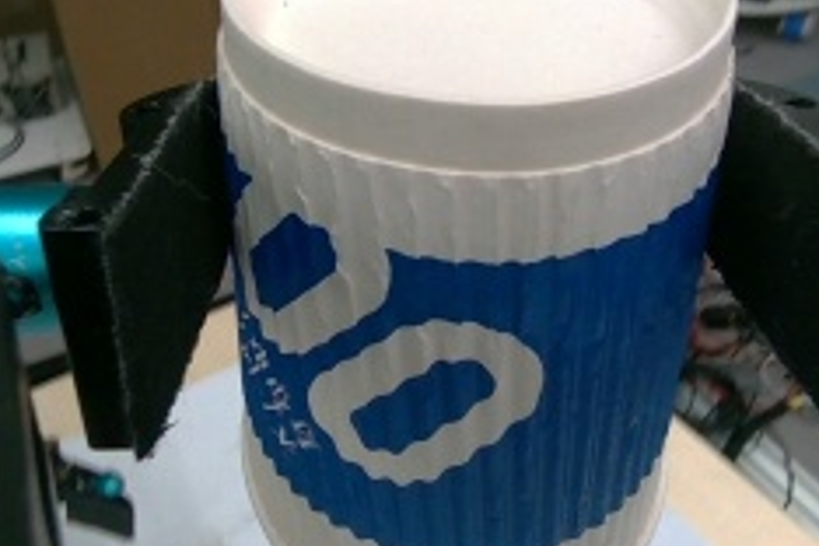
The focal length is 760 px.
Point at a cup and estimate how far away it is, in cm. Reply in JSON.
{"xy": [474, 61], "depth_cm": 7.6}
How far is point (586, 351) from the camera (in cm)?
8.3
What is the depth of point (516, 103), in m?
0.07
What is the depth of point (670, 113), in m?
0.08
